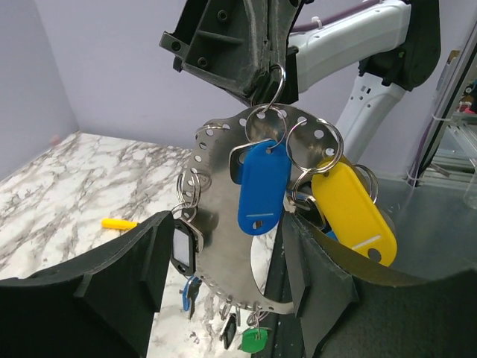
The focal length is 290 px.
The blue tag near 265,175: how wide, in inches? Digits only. 0.8
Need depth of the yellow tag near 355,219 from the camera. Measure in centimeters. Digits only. 11.8
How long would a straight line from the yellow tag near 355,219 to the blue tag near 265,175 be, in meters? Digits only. 0.041
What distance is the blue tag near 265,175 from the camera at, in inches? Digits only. 5.1
